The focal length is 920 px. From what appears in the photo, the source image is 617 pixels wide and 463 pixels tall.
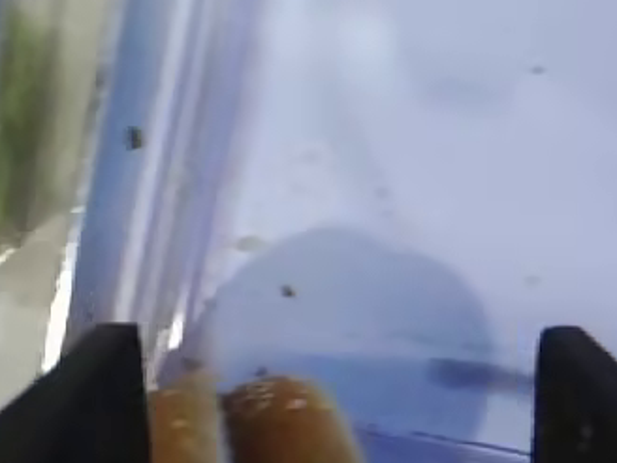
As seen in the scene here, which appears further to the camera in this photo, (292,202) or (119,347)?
(292,202)

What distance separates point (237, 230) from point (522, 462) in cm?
10.0

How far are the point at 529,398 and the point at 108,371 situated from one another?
6.76 inches

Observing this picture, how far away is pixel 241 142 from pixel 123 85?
0.035 m

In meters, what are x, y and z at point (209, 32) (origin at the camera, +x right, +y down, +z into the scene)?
(-0.026, -0.052, 0.239)

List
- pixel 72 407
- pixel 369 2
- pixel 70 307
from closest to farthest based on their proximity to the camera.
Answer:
pixel 72 407 < pixel 369 2 < pixel 70 307

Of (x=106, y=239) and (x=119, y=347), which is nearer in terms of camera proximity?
(x=119, y=347)

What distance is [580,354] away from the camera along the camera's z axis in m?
0.107

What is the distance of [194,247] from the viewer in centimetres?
25.1

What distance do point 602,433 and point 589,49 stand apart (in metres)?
0.159

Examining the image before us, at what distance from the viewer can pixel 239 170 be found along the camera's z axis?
0.808 ft

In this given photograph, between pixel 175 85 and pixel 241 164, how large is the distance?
2.7cm

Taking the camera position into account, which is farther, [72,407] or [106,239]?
[106,239]

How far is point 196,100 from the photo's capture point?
0.243 metres

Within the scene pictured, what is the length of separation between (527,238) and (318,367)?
6.7 centimetres

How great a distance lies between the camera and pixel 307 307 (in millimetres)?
253

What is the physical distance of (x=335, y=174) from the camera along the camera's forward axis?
0.801 feet

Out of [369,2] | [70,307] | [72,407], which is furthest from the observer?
[70,307]

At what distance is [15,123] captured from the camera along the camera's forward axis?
0.223m

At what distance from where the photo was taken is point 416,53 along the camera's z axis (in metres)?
0.235

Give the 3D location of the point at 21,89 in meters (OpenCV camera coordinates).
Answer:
(-0.068, -0.034, 0.220)

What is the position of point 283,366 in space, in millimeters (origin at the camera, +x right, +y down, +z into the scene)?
(-7, 37, 257)

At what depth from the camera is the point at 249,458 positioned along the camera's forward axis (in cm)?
19.5
